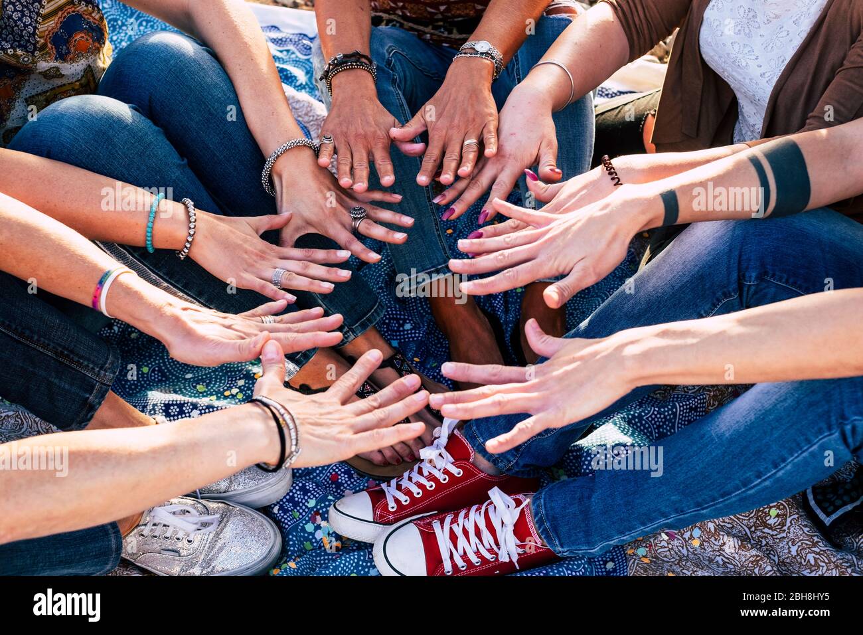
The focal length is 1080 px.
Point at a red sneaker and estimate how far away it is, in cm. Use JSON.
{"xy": [422, 488], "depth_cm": 114.2}
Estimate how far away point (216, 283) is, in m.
1.158
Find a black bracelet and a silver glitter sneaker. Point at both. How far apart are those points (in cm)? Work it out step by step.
Black bracelet: pixel (281, 437), depth: about 96.3 cm
Silver glitter sneaker: pixel (204, 540), depth: about 111.9 cm
Gap in the image plane: about 16.0 cm
Depth gap = 111.9 - 96.3 = 15.6 cm
Total distance = sqrt(gap in the image plane^2 + depth gap^2) = sqrt(16.0^2 + 15.6^2) = 22.3 cm
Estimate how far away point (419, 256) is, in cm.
121.6
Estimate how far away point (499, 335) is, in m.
1.325
